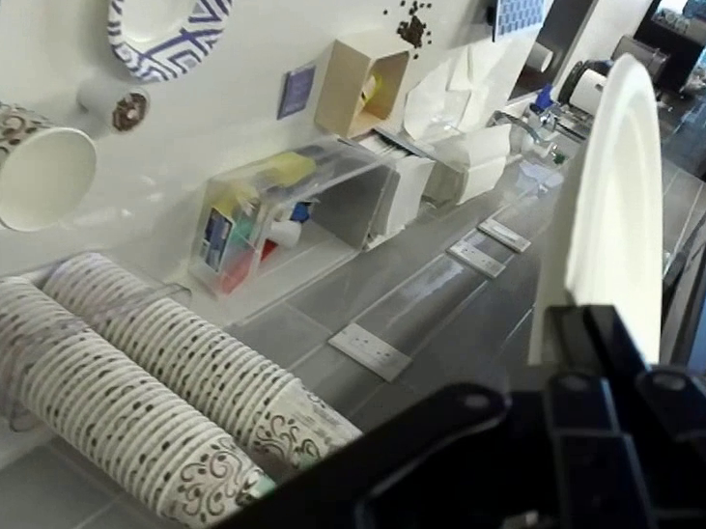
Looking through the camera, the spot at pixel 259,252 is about 104.1 centimetres away.
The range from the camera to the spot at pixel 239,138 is 93.3 centimetres.
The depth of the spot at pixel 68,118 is 68.9 centimetres.
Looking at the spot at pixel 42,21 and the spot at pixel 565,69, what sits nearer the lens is the spot at pixel 42,21.
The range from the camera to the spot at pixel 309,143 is 109.6 centimetres.
